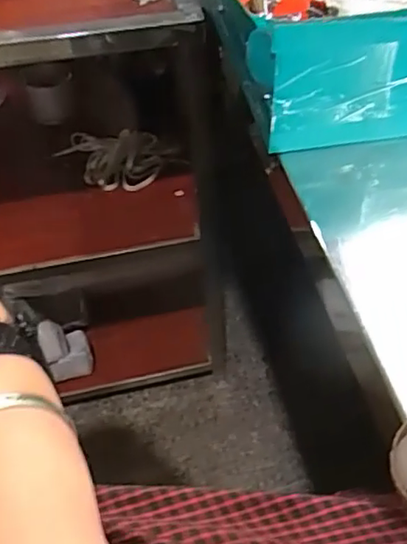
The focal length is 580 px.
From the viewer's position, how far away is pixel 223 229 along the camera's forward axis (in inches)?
46.84

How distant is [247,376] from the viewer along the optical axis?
117.9 centimetres

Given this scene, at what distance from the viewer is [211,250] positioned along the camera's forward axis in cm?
122.2

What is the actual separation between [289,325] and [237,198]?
1.172ft

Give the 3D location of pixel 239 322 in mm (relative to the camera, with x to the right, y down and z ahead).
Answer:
(83, 114, 1280)

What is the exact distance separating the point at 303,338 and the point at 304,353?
43mm

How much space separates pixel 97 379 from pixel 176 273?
0.28m

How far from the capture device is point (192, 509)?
348 millimetres

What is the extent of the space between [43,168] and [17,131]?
11.0 cm

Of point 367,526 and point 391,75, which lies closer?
point 367,526

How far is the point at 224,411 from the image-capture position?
1150 mm

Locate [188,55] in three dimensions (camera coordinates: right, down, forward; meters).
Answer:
(-0.015, -0.242, 0.681)

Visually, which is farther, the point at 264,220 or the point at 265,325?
the point at 265,325

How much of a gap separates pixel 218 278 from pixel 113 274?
10.01 inches

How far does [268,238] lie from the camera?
1.18 m

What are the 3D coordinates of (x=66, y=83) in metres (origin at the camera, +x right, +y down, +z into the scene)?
(-0.225, -0.312, 1.028)

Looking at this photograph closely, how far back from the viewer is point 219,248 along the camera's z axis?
121.9 cm

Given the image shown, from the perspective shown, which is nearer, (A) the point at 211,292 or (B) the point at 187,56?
(B) the point at 187,56

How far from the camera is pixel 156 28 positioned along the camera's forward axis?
2.085 feet

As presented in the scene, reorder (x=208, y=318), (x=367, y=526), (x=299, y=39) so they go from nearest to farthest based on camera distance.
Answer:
1. (x=367, y=526)
2. (x=299, y=39)
3. (x=208, y=318)

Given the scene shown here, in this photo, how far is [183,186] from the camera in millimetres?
954

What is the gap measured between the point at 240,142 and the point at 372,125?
58.5 centimetres

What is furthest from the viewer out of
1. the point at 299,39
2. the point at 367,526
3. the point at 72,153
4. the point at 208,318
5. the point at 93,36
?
the point at 208,318
